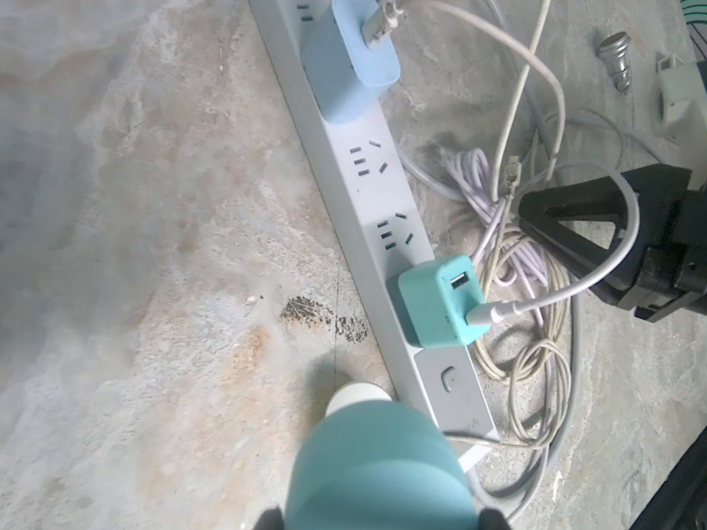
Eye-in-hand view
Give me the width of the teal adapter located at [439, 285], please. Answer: 41 mm.
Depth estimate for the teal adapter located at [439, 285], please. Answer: 207 mm.
